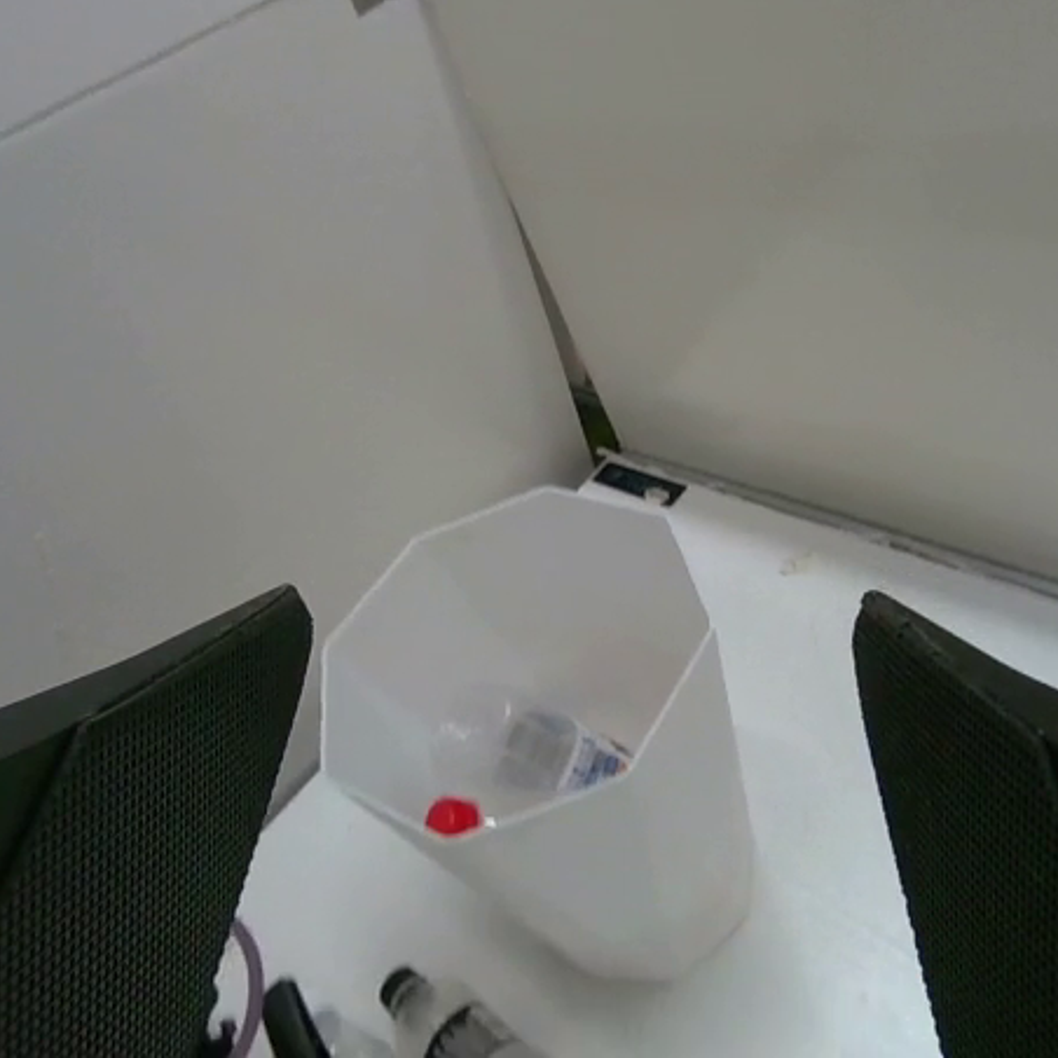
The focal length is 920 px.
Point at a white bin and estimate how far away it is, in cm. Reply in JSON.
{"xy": [560, 595], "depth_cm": 59.4}
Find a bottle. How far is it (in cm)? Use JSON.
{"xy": [441, 1021], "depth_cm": 58.1}
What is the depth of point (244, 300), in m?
0.69
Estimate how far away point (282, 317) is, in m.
0.71
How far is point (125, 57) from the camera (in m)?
0.58
